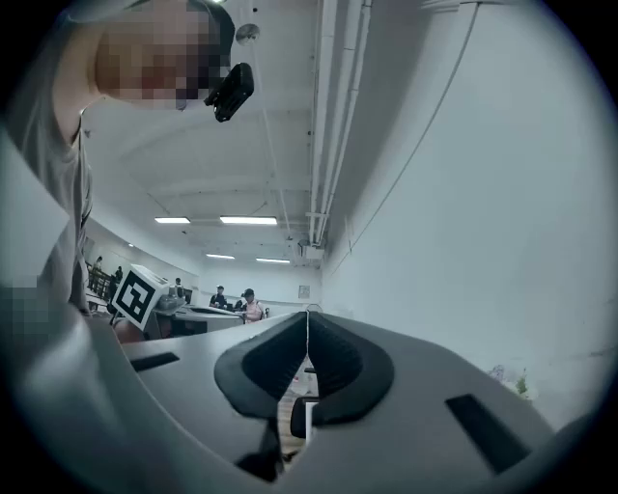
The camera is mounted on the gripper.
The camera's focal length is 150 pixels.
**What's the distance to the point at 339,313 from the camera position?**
roughly 184.6 centimeters

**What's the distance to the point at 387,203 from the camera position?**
roughly 107.0 centimeters

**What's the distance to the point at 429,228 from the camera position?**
roughly 63.3 centimeters

